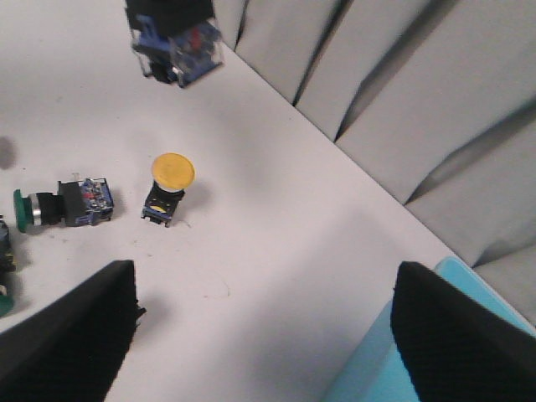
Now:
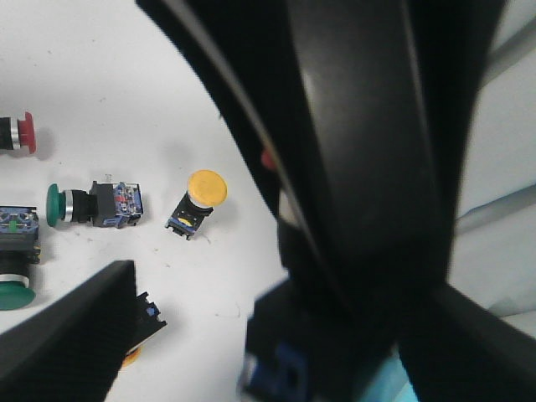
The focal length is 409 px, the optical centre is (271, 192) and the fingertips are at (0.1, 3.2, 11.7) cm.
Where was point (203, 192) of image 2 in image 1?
[168, 175]
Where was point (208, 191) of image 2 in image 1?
[173, 174]
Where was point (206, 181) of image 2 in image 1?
[170, 164]
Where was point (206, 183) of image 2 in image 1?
[171, 166]
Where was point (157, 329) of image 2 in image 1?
[138, 317]
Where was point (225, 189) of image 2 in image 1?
[192, 169]
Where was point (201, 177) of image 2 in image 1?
[165, 161]
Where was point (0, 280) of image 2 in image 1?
out of view
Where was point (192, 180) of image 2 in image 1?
[156, 165]
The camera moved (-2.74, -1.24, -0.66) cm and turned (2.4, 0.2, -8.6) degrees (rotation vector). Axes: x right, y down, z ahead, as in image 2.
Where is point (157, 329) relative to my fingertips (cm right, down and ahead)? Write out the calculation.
In image 1: (138, 317)
Lens distortion: small
Corrected for the turn = (138, 317) rotated by (-2.4, -0.2, 8.6) degrees = (116, 314)
Disparity in x = 116 - 157 = -41 px
Pixels from centre = 116 - 271 = -155 px
Depth = (focal length * move right - pixels from centre * move ahead) / disparity = (409 * (-2.74) - (-155) * (-0.66)) / (-41) = (-1120.66 - 102.3) / (-41) = -1222.96 / (-41) = 29.8 cm
Right of the camera = (x - centre x) * depth / focal length = (157 - 271) * 29.8 / 409 = -8.3 cm
Down from the camera = (y - centre y) * depth / focal length = (329 - 192) * 29.8 / 409 = 10.0 cm
From the fingertips = (right, down, depth) - fingertips = (-8.3, 10.0, 29.8) - (0.1, 3.2, 11.7) = (-8.4, 6.8, 18.1) cm
Between the fingers? no
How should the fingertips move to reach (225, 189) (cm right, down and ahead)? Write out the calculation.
In image 1: (192, 169)
Lens distortion: small
Corrected for the turn = (192, 169) rotated by (-2.4, -0.2, 8.6) degrees = (194, 174)
Disparity in x = 194 - 225 = -31 px
Pixels from centre = 194 - 271 = -77 px
Depth = (focal length * move right - pixels from centre * move ahead) / disparity = (409 * (-2.74) - (-77) * (-0.66)) / (-31) = (-1120.66 - 50.82) / (-31) = -1171.48 / (-31) = 37.8 cm
Right of the camera = (x - centre x) * depth / focal length = (225 - 271) * 37.8 / 409 = -4.3 cm
Down from the camera = (y - centre y) * depth / focal length = (189 - 192) * 37.8 / 409 = -0.3 cm
From the fingertips = (right, down, depth) - fingertips = (-4.3, -0.3, 37.8) - (0.1, 3.2, 11.7) = (-4.4, -3.5, 26.1) cm
Between the fingers? no
